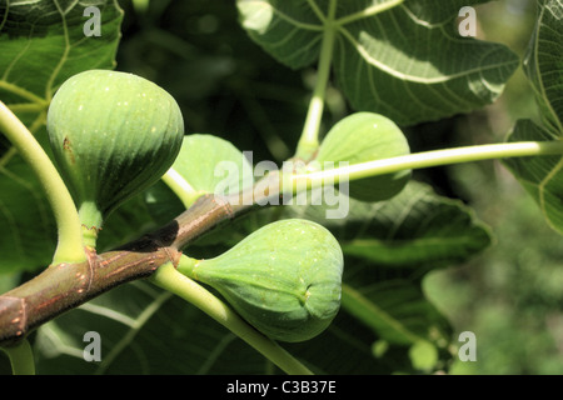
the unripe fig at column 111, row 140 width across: 0.04 m.
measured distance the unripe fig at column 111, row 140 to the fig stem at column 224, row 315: 0.06 m.
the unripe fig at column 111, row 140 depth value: 0.28 m.
